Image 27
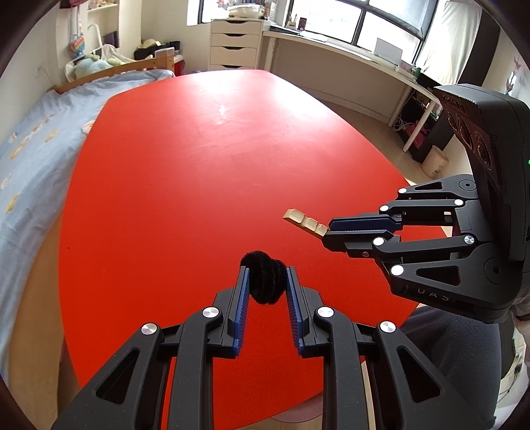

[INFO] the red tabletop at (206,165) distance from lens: 24.0 cm.
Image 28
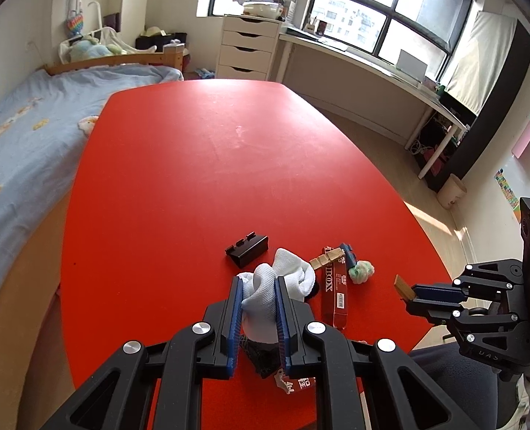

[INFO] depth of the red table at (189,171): 29.8 cm.
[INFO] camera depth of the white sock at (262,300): 10.5 cm.
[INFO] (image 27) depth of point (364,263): 19.4 cm.
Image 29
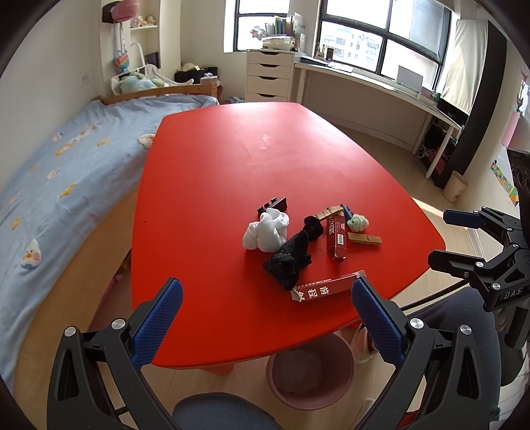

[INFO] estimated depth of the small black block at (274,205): 28.8 cm.
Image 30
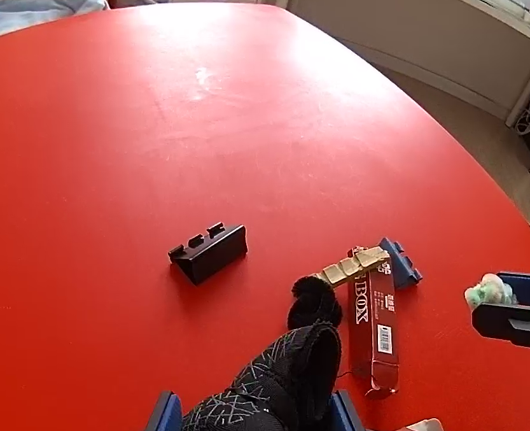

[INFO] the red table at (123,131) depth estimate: 30.5 cm.
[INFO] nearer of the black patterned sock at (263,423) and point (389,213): The black patterned sock at (263,423).
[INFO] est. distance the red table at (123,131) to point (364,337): 24.2 cm.
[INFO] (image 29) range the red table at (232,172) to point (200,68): 195.0 cm.
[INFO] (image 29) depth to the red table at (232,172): 36.1 cm.
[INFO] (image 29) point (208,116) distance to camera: 55.2 cm.
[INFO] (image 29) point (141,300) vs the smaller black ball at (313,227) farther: The smaller black ball at (313,227).
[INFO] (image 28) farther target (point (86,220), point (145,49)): Point (145,49).
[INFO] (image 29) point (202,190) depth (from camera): 32.2 cm.
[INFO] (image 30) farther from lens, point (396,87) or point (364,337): Point (396,87).
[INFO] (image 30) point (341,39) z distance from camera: 185.6 cm.
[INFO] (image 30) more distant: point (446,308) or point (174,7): Point (174,7).
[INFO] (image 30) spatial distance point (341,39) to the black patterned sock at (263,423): 205.1 cm.
